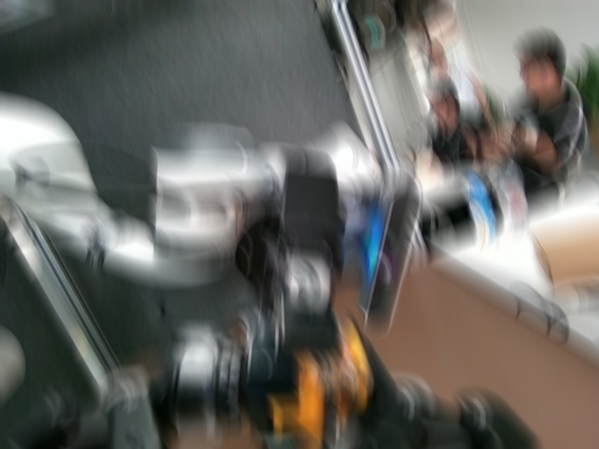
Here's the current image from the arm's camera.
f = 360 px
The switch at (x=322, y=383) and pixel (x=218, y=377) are 3 centimeters apart.
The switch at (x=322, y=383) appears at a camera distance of 11 centimeters.
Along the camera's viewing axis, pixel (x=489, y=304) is 85 centimeters out.
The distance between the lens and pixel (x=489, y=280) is 95 centimeters.
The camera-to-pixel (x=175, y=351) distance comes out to 13 centimeters.
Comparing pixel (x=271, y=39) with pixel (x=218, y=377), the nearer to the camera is pixel (x=218, y=377).
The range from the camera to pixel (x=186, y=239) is 32 centimeters.
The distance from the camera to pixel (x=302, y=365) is 12 centimeters.
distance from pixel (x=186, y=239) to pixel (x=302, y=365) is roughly 23 centimeters
